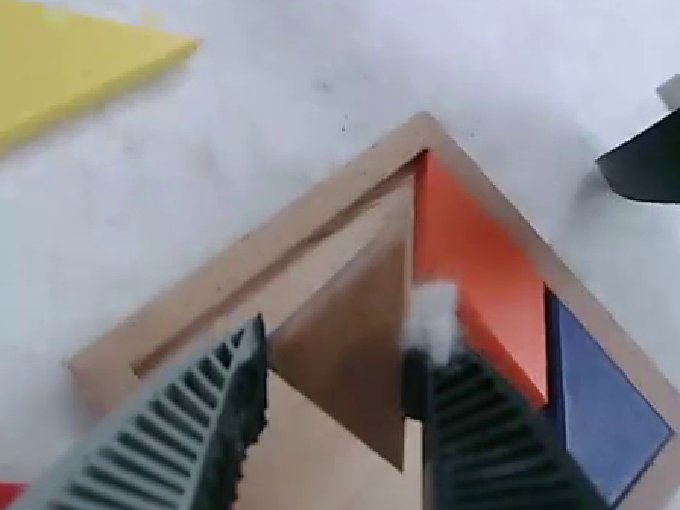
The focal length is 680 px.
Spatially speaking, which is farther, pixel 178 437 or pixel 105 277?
pixel 105 277

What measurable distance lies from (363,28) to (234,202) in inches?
3.13

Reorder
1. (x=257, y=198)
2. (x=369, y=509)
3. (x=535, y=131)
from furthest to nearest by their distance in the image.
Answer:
(x=535, y=131), (x=257, y=198), (x=369, y=509)

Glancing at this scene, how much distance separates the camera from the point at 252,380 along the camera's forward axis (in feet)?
0.374

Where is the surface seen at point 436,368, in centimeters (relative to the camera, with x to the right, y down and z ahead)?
(1.5, 1.8, 11.2)

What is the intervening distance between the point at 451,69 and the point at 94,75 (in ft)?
0.374

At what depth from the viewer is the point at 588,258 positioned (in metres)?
0.214

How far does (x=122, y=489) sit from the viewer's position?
0.087 m

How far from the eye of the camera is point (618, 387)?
191 mm

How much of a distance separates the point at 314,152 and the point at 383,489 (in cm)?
9.4

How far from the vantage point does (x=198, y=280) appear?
0.176m

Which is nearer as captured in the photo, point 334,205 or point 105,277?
point 105,277

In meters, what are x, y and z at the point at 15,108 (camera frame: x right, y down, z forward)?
(-0.083, -0.038, 0.172)

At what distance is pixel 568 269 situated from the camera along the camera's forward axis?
7.90 inches

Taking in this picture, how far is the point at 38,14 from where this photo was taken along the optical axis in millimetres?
184

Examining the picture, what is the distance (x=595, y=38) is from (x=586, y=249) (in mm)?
87

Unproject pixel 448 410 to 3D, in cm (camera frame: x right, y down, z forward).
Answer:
(1.6, 2.3, 10.3)

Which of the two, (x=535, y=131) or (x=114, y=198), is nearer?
(x=114, y=198)

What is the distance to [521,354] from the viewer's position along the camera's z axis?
7.31 inches

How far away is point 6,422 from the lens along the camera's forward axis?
0.154m

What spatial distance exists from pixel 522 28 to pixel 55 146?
0.163 m

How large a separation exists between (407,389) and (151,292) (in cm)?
8.2

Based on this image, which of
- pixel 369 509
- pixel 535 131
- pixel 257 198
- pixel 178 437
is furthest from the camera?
pixel 535 131
